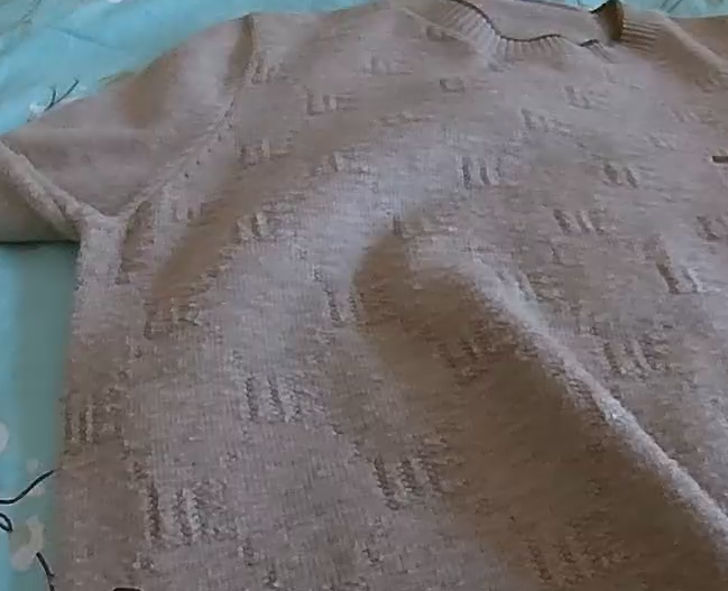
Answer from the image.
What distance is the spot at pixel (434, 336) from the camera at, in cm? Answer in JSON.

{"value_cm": 21.5}

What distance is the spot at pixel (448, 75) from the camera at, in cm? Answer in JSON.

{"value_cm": 34.9}

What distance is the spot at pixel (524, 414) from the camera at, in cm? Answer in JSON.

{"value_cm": 18.6}

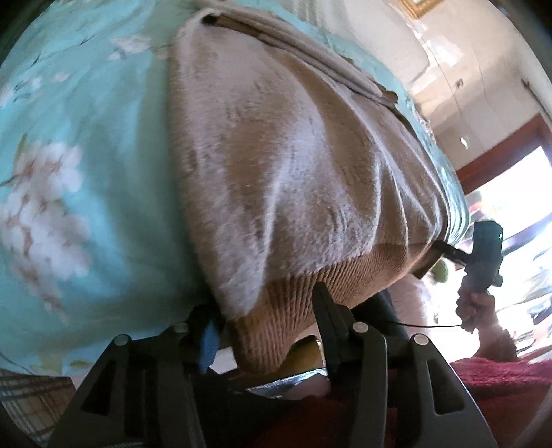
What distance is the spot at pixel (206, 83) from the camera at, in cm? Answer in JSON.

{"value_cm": 12.3}

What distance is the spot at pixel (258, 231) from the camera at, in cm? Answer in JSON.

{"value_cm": 10.7}

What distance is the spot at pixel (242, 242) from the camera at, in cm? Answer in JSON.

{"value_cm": 10.1}

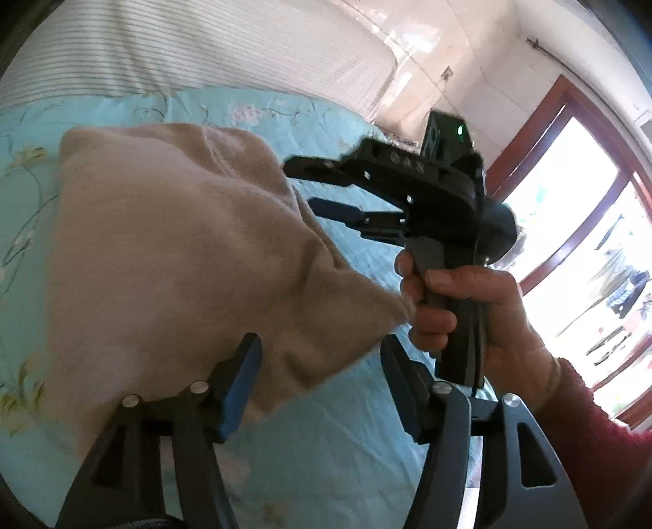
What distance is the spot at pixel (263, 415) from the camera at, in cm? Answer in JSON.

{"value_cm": 12.8}

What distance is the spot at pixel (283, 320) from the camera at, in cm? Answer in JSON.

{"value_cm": 15.4}

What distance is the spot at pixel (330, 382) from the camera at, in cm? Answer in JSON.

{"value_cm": 17.0}

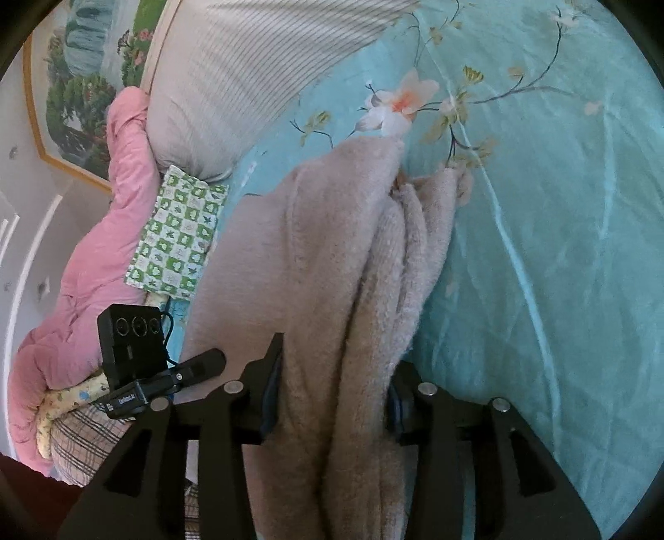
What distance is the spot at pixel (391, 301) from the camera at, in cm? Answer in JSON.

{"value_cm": 8.6}

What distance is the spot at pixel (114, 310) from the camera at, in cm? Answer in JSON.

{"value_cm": 15.5}

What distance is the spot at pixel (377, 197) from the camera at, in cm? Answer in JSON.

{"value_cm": 10.3}

